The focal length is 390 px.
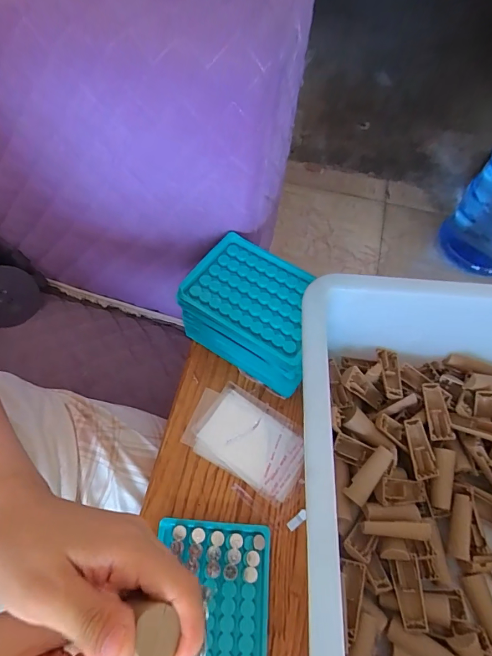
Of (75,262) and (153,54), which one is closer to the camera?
(153,54)

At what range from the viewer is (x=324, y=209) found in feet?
4.007

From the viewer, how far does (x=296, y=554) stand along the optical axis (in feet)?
1.087

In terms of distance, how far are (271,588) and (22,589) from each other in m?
0.221

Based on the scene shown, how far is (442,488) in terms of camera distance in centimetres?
33.5

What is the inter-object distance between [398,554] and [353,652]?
2.92 inches

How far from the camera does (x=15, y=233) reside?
0.492m

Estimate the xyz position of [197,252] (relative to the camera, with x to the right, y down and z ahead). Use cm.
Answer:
(-5.4, -8.3, 43.3)

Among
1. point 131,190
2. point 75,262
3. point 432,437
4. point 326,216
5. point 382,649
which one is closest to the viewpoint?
point 382,649

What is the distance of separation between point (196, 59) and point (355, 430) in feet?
1.061

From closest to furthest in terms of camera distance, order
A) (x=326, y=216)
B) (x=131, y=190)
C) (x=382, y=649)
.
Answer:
(x=382, y=649), (x=131, y=190), (x=326, y=216)

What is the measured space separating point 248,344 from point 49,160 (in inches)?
10.81

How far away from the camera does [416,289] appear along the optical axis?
1.069 ft

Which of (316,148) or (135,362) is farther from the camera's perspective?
(316,148)

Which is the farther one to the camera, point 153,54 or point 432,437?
point 432,437

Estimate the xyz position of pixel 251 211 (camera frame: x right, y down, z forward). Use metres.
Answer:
(0.005, -0.116, 0.397)

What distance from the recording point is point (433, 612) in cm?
29.5

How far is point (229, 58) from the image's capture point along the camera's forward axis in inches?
11.76

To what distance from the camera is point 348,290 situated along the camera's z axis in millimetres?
321

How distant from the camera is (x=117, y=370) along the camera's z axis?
503 mm

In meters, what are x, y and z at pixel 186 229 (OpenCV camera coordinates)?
(-0.063, -0.104, 0.415)

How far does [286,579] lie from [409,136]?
1.446m

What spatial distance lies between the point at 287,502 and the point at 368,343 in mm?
166
